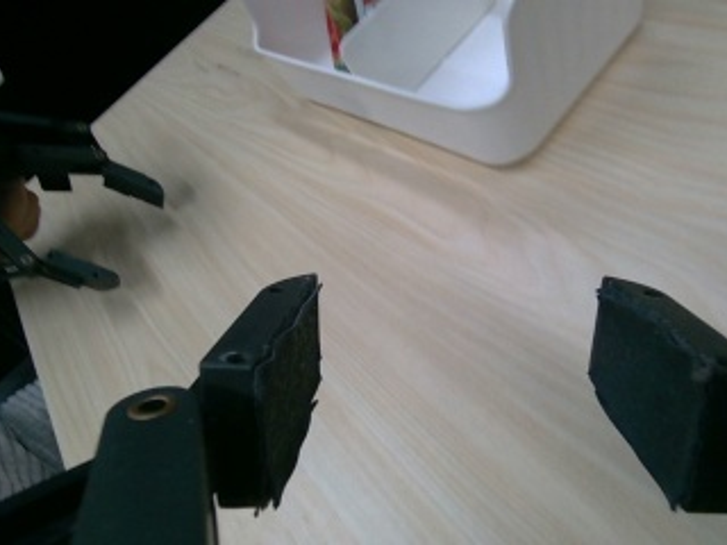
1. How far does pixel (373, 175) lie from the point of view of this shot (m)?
0.298
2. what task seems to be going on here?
it's hard to say for sure, but the open, empty gripper over the table may be getting ready to pick something up.
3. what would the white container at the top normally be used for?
it's normally used for storing and organizing small items.
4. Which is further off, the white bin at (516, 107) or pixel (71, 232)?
pixel (71, 232)
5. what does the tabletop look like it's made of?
it looks like light-coloured wood, or something with a wood-grain finish.
